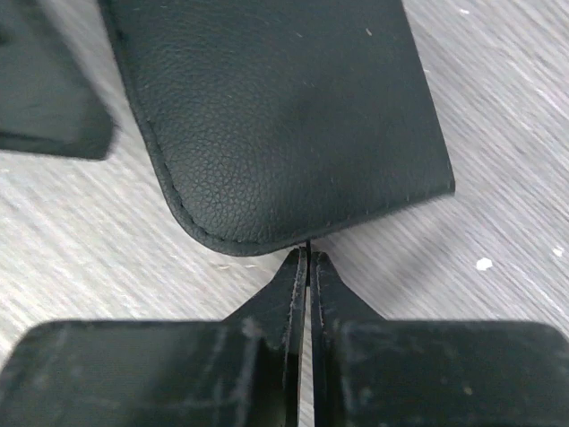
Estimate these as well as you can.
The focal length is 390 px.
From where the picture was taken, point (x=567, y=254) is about one hundred forty-three millimetres away.
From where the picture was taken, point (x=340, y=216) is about one hundred thirty millimetres away.
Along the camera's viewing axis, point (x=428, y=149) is one hundred thirty-five millimetres out.
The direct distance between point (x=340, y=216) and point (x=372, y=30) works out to sixty-seven millimetres.
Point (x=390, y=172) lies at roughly one hundred thirty-three millimetres from the camera.
